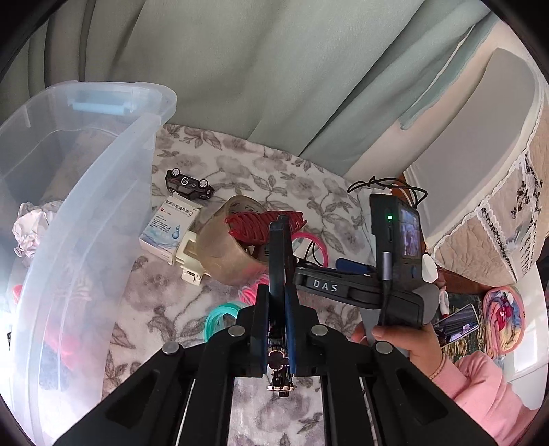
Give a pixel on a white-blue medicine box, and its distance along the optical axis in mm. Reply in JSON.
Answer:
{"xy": [168, 226], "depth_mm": 216}

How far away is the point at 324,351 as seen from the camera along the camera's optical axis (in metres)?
0.068

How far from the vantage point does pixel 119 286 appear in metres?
0.169

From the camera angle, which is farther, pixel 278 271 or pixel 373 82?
pixel 373 82

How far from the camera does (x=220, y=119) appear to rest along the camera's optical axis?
0.333 metres

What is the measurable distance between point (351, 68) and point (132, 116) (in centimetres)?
28.7

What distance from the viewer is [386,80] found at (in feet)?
0.740

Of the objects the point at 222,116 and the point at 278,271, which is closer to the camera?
the point at 278,271

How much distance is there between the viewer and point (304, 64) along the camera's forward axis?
0.739ft

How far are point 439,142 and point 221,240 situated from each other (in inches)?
17.29

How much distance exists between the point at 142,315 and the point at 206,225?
121mm

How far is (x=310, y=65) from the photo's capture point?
224 millimetres

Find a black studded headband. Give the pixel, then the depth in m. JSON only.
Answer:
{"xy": [278, 359], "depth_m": 0.089}

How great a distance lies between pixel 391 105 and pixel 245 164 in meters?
0.287

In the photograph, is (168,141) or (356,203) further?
(356,203)

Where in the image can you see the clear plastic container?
(86,220)

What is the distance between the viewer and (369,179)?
1.535 feet

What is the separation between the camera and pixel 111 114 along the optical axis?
13.1 cm

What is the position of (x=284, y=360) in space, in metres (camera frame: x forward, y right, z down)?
(0.089, 0.006, 0.060)

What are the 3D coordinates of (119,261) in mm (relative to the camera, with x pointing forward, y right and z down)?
(157, -143, 24)

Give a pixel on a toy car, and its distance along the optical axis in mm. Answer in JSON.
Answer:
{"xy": [189, 184], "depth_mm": 256}
